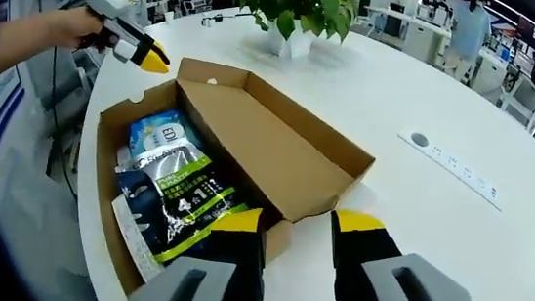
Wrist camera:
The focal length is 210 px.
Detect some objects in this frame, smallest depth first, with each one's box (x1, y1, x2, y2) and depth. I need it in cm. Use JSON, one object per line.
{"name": "open cardboard box", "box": [97, 59, 374, 295], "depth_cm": 23.5}
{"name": "blue plastic packet", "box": [129, 109, 203, 157], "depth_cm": 27.0}

